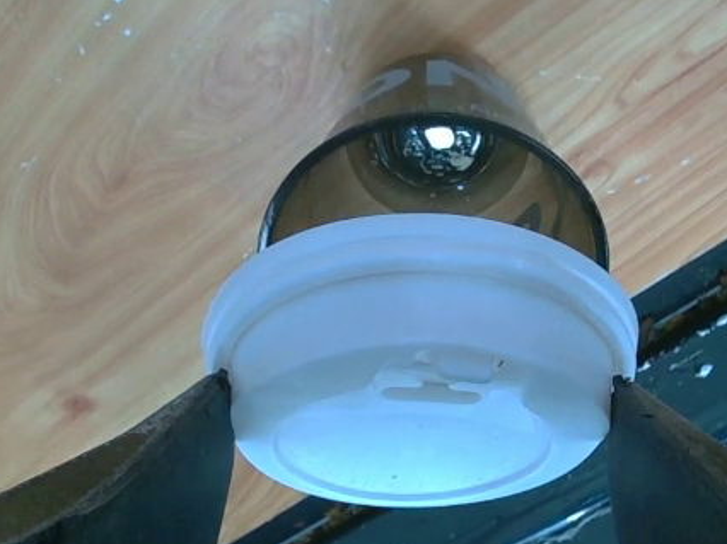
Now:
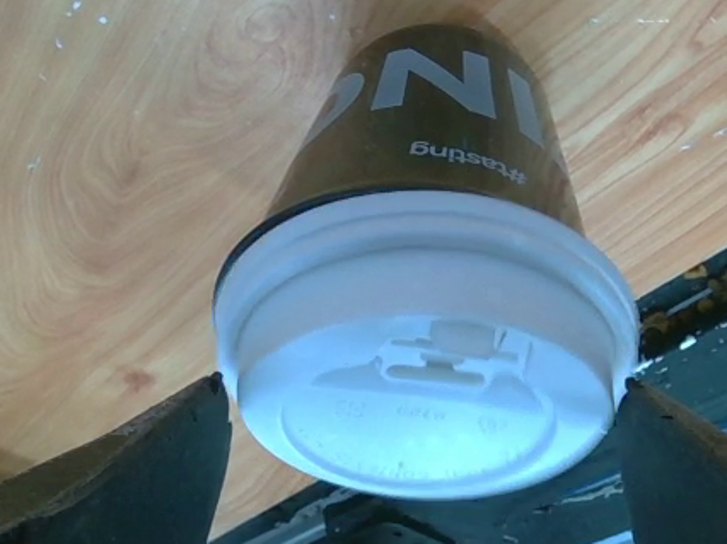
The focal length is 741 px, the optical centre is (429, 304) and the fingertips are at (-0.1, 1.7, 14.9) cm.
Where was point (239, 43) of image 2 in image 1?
[244, 65]
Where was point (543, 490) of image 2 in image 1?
out of view
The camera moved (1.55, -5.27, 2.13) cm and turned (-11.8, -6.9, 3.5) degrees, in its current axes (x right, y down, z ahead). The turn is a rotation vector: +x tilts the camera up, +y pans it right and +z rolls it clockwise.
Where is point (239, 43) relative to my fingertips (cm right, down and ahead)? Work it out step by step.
Same point in image 1: (244, 65)
Lens distortion: small
With the camera's turn undone = (244, 65) rotated by (11.8, 6.9, -3.5) degrees = (304, -99)
Disparity in y = -99 − 43 = -142 px
Pixels from centre = -99 − 304 = -403 px
Depth = (focal length × move down − pixels from centre × move ahead) / disparity = (741 × (-5.27) − (-403) × 2.13) / (-142) = (-3905.07 − (-858.39)) / (-142) = -3046.68 / (-142) = 21.5 cm
Right of the camera = (x − centre x) × depth / focal length = (239 − 429) × 21.5 / 741 = -5.5 cm
Down from the camera = (y − centre y) × depth / focal length = (43 − 304) × 21.5 / 741 = -7.6 cm
From the fingertips = (right, down, depth) − fingertips = (-5.5, -7.6, 21.5) − (-0.1, 1.7, 14.9) = (-5.4, -9.3, 6.6) cm
Is that point where the fingertips would close? no
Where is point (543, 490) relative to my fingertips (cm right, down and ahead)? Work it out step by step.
Same point in image 1: out of view, so can't triangulate
Depth ≈ 39.7 cm
Right of the camera = (x − centre x) × depth / focal length = (543 − 429) × 39.7 / 741 = 6.1 cm
Down from the camera = (y − centre y) × depth / focal length = (490 − 304) × 39.7 / 741 = 10.0 cm
From the fingertips = (right, down, depth) − fingertips = (6.1, 10.0, 39.7) − (-0.1, 1.7, 14.9) = (6.2, 8.3, 24.8) cm
Is that point where the fingertips would close? no
